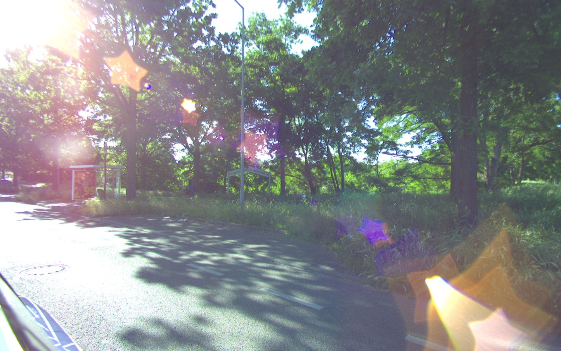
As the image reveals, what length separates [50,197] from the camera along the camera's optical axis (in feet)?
75.7

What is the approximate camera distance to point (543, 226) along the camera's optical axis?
5405 millimetres

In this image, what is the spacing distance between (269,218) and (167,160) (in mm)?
28828

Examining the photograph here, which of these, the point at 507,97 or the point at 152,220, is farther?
the point at 152,220

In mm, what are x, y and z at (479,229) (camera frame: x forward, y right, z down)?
(5002, 3486, 915)

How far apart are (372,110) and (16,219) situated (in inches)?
594

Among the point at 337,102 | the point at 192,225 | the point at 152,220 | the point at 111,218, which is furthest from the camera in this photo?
the point at 111,218

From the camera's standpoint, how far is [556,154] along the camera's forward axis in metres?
35.4

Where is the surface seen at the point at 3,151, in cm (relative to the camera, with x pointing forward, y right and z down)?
(3426, -3211, -266)

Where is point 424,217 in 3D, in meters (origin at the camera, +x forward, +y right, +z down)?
(6.14, 3.13, 0.88)

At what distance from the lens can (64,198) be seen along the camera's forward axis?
2247 cm

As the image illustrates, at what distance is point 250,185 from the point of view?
30.5m

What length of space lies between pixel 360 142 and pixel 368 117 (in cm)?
1030

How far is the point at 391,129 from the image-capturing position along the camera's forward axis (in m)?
25.6

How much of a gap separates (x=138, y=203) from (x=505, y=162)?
120 ft

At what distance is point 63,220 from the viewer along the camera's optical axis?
38.4 feet

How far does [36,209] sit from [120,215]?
8192 mm

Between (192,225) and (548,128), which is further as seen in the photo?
(548,128)

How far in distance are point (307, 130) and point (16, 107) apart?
2192cm

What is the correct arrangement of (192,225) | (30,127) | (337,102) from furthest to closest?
(30,127), (192,225), (337,102)

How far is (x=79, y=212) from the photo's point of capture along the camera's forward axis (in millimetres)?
13630

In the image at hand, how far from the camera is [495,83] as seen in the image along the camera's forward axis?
4.67 m

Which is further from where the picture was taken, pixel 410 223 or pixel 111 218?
pixel 111 218
